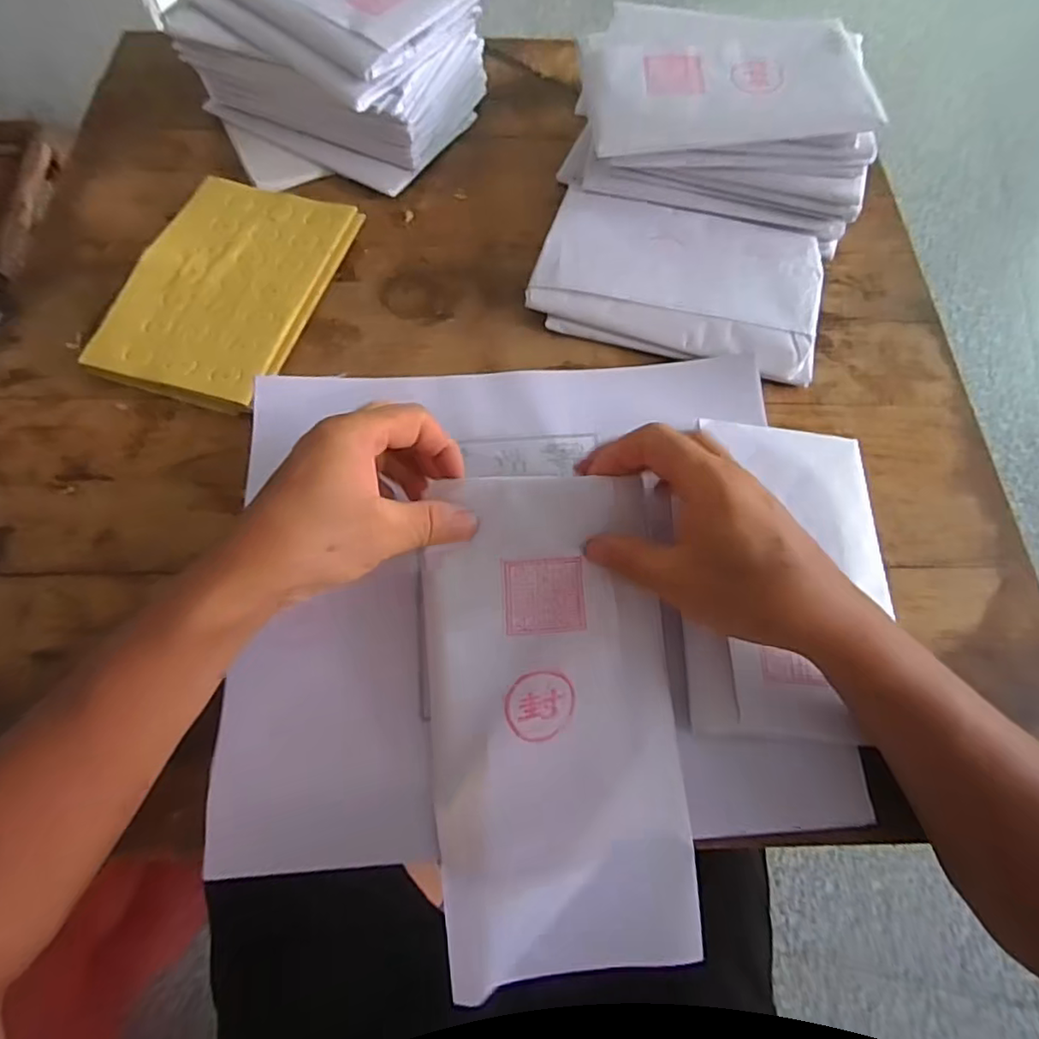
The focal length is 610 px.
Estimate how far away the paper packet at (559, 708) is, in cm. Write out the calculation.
Endpoints: (529, 477), (580, 973)
Real size ≈ 25.7 cm
Size in the image = √((580 - 529)² + (973 - 477)²) = 499 px
Distance = focal length · real size / size in the image = 610 · 25.7 / 499 = 31.4 cm
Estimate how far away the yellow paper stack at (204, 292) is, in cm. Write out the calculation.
Endpoints: (279, 192), (163, 394)
Real size ≈ 17.1 cm
Size in the image = √((279 - 163)² + (394 - 192)²) = 233 px
Distance = focal length · real size / size in the image = 610 · 17.1 / 233 = 44.8 cm
